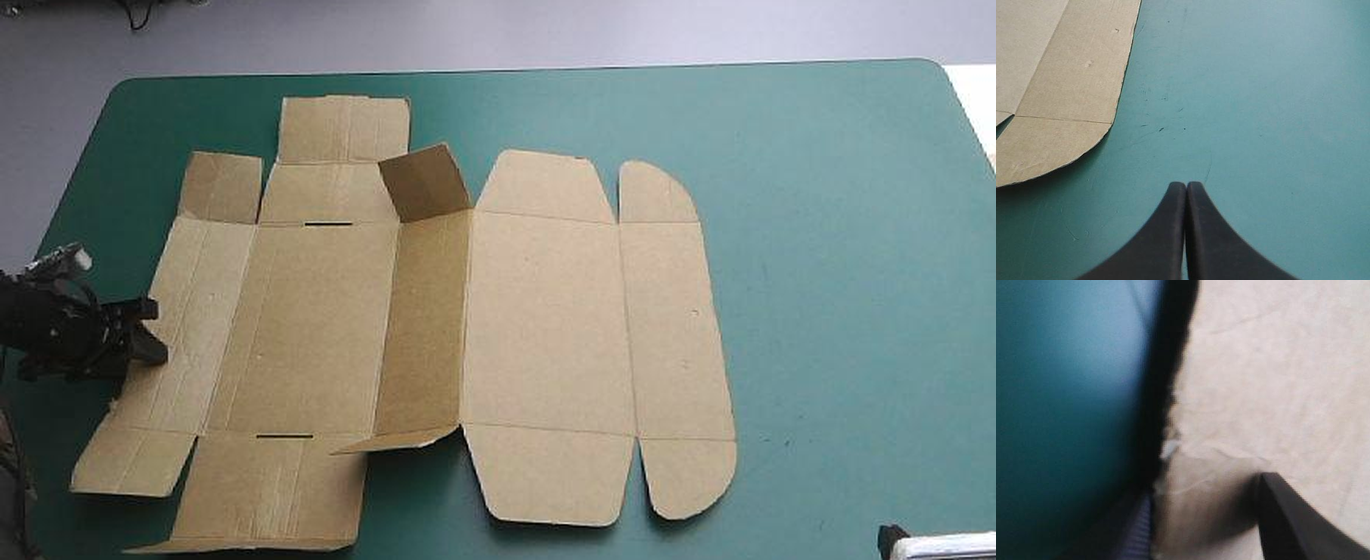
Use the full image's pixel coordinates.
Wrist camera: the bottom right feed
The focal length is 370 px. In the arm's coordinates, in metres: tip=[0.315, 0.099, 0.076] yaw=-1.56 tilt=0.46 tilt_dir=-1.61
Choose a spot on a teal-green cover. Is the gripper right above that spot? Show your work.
Teal-green cover: at (1047, 393)
Going straight down, the gripper lands at: (1208, 501)
Offset right in the image ≈ -0.040 m
Offset up in the image ≈ 0.043 m
Image right, in the arm's axes = (cos(yaw), sin(yaw)) = (cos(-1.56), sin(-1.56)) = (0.011, -1.000)
Image up, in the arm's axes = (-sin(yaw), cos(yaw)) = (1.000, 0.011)
Move = offset right * image right + offset up * image up = -0.040 * (0.011, -1.000) + 0.043 * (1.000, 0.011) = (0.043, 0.040) m
Target = tip + move = (0.315, 0.099) + (0.043, 0.040) = (0.358, 0.139) m
Distance to move = sqrt(0.043^2 + 0.040^2) = 0.059 m
Lined up (within 0.02 m)? 0.059 >= 0.02, so no
